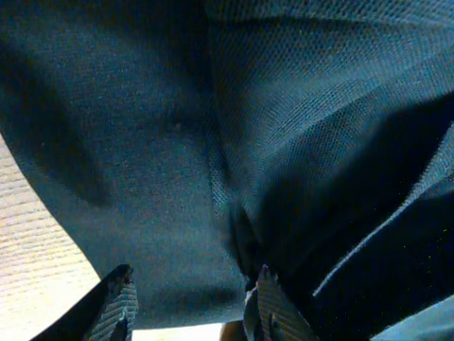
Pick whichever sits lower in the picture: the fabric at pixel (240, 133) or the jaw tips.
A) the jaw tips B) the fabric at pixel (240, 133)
A
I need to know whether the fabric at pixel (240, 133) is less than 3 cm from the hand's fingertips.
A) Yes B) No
B
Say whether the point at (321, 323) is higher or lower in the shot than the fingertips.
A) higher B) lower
B
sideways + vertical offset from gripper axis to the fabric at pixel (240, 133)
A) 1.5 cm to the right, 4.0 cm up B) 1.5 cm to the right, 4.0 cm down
A
